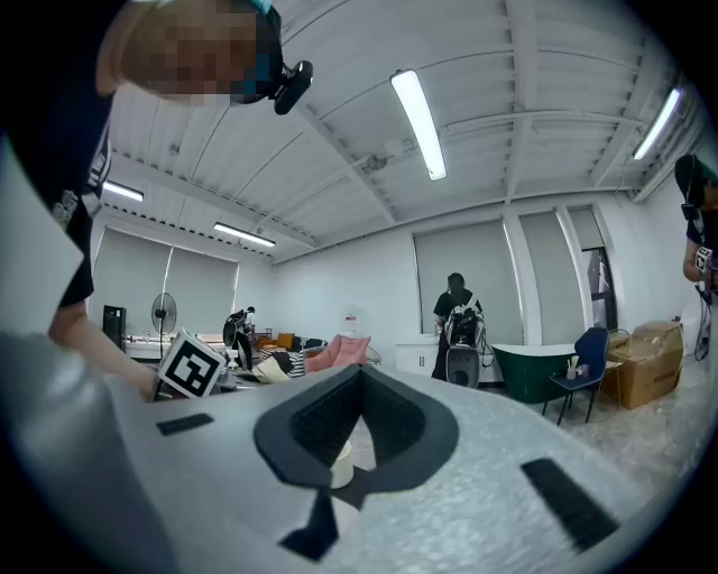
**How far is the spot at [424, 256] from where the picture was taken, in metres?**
approx. 2.85 meters

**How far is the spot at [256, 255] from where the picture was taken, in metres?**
approx. 4.49 meters

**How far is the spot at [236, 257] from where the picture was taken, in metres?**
approx. 4.00 meters

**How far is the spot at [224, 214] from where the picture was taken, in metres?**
approx. 2.57 meters

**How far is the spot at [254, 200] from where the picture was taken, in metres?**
approx. 2.30 meters

